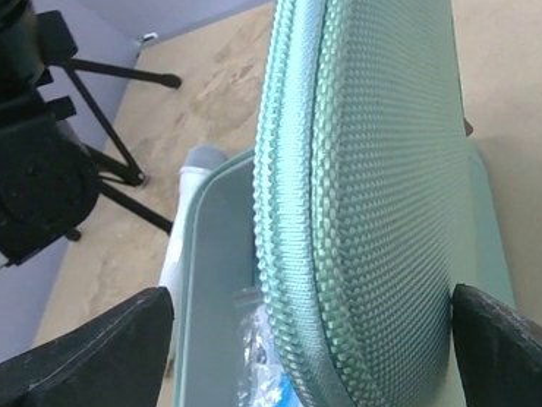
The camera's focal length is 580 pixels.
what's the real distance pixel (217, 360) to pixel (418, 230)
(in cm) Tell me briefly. About 33.5 cm, straight-line.
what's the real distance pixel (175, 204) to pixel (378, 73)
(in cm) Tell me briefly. About 56.3 cm, straight-line.
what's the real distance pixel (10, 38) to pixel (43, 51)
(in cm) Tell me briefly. About 2.9 cm, straight-line.
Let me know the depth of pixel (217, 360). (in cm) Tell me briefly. Approximately 43.4 cm.
